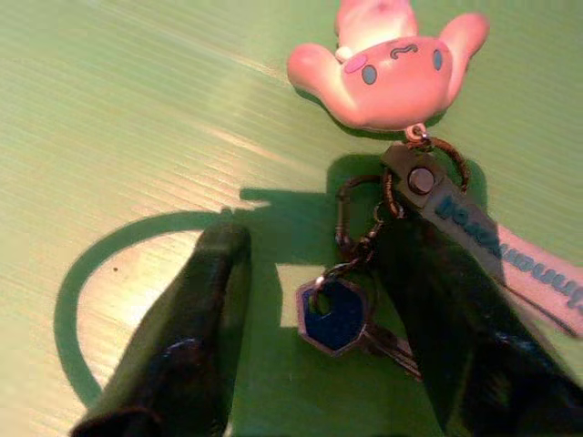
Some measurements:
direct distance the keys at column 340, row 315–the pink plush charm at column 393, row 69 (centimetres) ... 6.5
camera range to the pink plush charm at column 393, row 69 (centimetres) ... 9.3
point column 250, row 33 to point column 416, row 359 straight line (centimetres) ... 10.3
